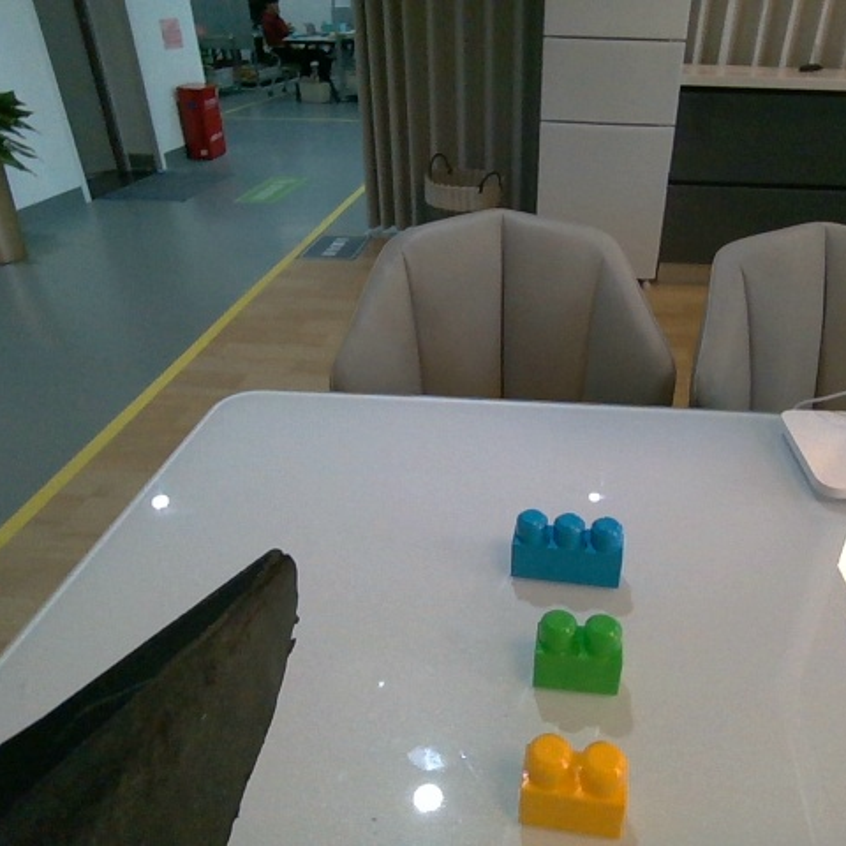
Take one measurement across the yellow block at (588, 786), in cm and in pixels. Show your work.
True size ~ 6.2 cm
Endpoints: (522, 777), (628, 792)
Size in pixels = sqrt((628 - 522)**2 + (792 - 777)**2) = 107 px
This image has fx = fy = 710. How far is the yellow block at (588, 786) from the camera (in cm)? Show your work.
Distance from the camera = focal length * true size / size in pixels = 710 * 6.2 / 107 = 41.1 cm
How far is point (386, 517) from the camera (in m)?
0.695
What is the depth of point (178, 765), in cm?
7.1
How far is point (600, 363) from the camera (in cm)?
99.5
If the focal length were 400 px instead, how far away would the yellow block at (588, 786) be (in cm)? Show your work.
Distance from the camera = focal length * true size / size in pixels = 400 * 6.2 / 107 = 23.2 cm
